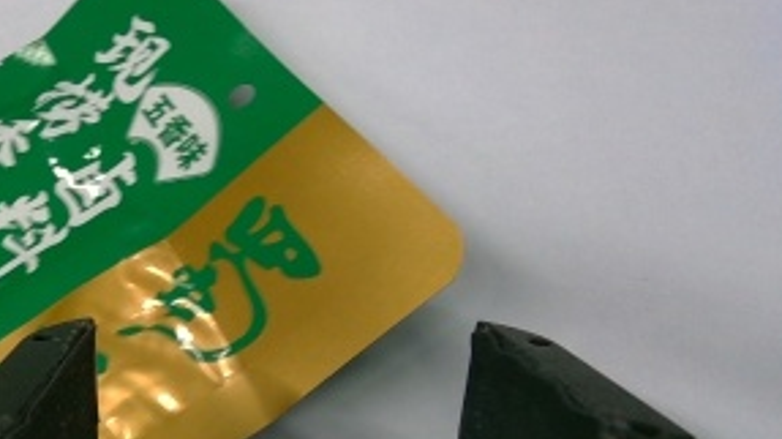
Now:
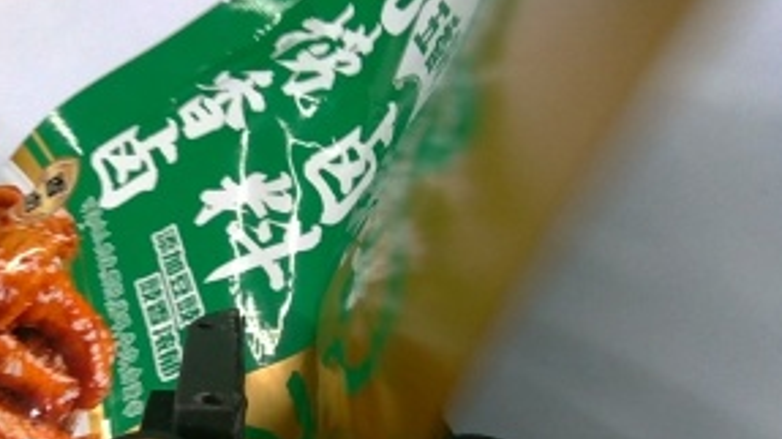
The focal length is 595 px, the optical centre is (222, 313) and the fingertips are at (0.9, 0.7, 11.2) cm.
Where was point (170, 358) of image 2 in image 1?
out of view
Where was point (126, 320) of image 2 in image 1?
out of view
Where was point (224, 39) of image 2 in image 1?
out of view
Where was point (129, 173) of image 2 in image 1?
out of view
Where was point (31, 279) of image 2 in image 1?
out of view
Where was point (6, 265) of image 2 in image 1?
out of view
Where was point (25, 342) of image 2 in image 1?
out of view
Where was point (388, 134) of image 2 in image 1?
[127, 176]
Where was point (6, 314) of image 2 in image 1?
out of view
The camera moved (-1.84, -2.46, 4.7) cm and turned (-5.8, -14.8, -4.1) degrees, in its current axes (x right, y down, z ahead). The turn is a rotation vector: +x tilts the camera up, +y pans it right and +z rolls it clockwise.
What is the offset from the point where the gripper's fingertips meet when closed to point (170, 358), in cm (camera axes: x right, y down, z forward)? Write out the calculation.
In image 1: out of view, so can't triangulate
Estimated depth ≈ 13.2 cm
Right of the camera = (x - centre x) × depth / focal length = (170 - 222) × 13.2 / 595 = -1.2 cm
Down from the camera = (y - centre y) × depth / focal length = (358 - 313) × 13.2 / 595 = 1.0 cm
Offset = (right, down, depth) - fingertips = (-1.2, 1.0, 13.2) - (0.9, 0.7, 11.2) = (-2.1, 0.3, 2.0) cm
Between the fingers? no
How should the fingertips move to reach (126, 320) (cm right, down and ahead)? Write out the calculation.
In image 1: out of view, so can't triangulate
Estimated depth ≈ 14.0 cm
Right of the camera = (x - centre x) × depth / focal length = (126 - 222) × 14.0 / 595 = -2.3 cm
Down from the camera = (y - centre y) × depth / focal length = (320 - 313) × 14.0 / 595 = 0.2 cm
Offset = (right, down, depth) - fingertips = (-2.3, 0.2, 14.0) - (0.9, 0.7, 11.2) = (-3.2, -0.5, 2.8) cm
Between the fingers? no
